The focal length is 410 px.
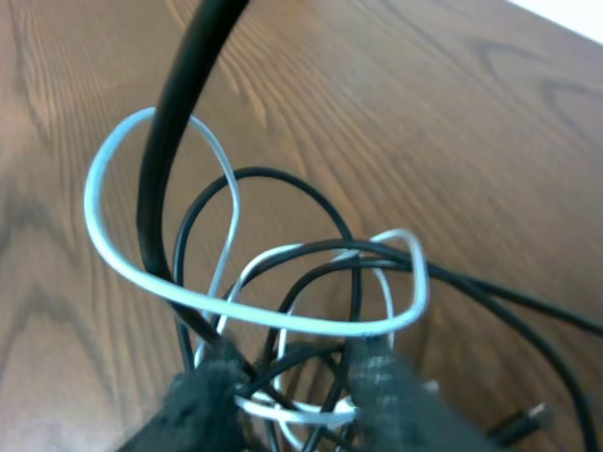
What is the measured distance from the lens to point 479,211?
11.73 inches

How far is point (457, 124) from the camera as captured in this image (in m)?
0.356

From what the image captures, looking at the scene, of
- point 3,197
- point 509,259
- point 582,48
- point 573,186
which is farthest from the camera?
point 582,48

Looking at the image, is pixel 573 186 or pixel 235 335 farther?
pixel 573 186

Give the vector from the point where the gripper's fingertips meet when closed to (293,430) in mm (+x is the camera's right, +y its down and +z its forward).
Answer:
(-1, 74, 120)

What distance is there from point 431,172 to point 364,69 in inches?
6.00

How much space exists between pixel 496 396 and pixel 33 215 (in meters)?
0.351

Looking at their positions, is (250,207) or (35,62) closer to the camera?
(250,207)

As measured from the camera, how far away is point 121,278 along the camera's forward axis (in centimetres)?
28.0

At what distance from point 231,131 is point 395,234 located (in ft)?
0.590

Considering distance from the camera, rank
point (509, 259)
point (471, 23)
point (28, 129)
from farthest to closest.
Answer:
point (471, 23)
point (28, 129)
point (509, 259)

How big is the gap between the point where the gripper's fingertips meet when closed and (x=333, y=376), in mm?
144

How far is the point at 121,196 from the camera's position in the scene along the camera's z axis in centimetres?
32.6

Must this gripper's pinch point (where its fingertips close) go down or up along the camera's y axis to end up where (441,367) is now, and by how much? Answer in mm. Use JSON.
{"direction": "down", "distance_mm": 46}

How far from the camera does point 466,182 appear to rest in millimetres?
315

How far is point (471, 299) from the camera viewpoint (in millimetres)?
257

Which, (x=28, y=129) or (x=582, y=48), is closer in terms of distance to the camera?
(x=28, y=129)

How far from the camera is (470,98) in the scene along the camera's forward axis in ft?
1.233

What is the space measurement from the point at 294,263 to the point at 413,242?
0.080 m

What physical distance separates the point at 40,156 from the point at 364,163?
0.292 meters

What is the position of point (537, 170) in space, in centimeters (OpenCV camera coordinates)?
(18.2, -4.3, 31.9)

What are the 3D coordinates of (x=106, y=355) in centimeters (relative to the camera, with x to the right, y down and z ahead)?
(-12.1, 8.0, 24.6)

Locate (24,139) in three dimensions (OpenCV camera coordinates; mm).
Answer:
(-266, -83, 377)

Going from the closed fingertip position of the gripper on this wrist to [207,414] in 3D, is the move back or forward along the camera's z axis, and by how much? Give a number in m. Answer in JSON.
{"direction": "back", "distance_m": 0.023}

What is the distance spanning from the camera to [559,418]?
0.703 feet

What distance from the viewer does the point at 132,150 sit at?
360 mm

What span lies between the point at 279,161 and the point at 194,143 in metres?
0.082
